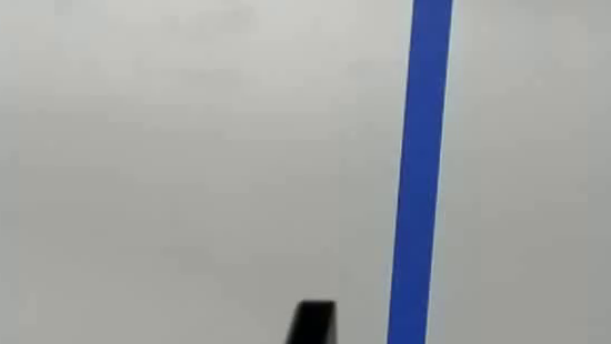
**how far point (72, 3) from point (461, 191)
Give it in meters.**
Somewhere around 0.262 meters.

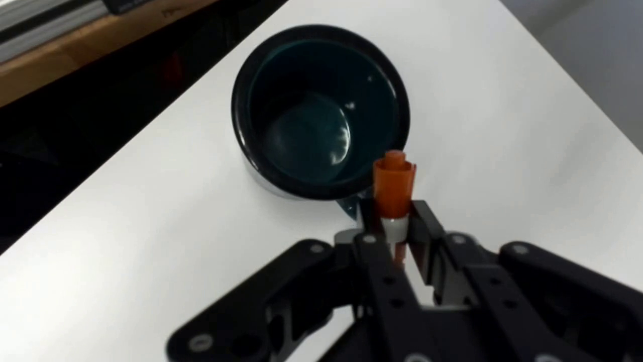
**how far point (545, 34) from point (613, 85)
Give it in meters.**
Somewhere around 0.239 meters.

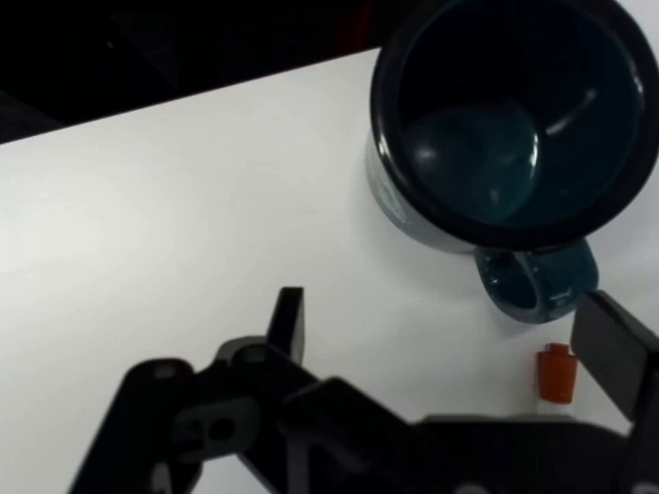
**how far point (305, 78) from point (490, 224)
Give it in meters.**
Somewhere around 0.141 meters.

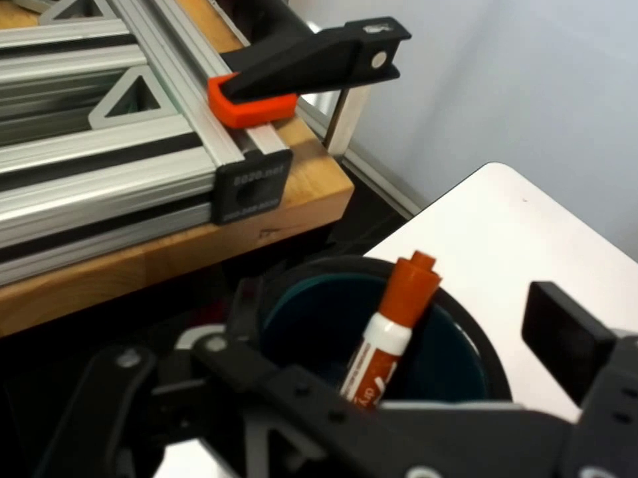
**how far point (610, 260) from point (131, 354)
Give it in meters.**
Somewhere around 0.384 meters.

